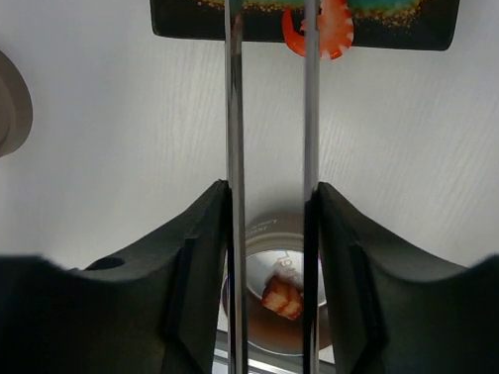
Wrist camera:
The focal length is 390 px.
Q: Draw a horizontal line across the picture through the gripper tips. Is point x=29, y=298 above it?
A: no
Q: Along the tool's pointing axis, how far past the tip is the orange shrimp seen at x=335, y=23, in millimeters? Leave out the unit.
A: 140
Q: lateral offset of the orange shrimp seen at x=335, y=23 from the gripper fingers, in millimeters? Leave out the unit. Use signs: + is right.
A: +41
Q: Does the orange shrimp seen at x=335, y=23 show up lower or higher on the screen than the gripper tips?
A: higher
